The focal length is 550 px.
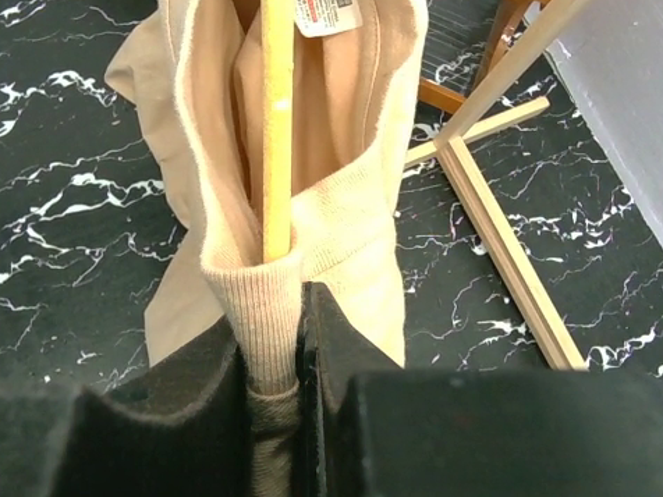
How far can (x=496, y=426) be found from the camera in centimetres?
3.2

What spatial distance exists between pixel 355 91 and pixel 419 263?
386 mm

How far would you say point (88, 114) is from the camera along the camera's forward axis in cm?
51.0

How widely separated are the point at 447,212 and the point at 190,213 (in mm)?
254

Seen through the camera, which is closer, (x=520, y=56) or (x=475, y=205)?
(x=520, y=56)

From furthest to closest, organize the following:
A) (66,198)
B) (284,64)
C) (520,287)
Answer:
(520,287) → (66,198) → (284,64)

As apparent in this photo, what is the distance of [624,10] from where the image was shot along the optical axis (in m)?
0.549

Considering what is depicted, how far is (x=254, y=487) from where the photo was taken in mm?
111

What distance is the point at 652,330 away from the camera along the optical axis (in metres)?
0.570

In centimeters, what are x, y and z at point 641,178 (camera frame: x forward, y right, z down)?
(60.0, 33.7, -7.6)

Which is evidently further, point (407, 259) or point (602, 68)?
point (602, 68)

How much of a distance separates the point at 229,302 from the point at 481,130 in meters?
0.512

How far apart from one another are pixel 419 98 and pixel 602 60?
208 millimetres

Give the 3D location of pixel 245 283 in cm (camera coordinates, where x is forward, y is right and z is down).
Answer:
(9.6, -1.5, 0.6)

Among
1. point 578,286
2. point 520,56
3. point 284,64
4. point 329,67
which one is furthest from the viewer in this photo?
point 578,286

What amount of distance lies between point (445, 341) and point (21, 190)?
41.4cm

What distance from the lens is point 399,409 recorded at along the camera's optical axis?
0.035 m

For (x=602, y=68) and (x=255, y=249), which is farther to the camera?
(x=602, y=68)

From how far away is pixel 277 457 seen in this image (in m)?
0.111

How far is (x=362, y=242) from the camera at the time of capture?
150mm

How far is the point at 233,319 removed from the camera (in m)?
0.101

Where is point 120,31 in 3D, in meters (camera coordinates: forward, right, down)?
(0.536, -0.213, -0.219)

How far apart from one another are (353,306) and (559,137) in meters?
0.532
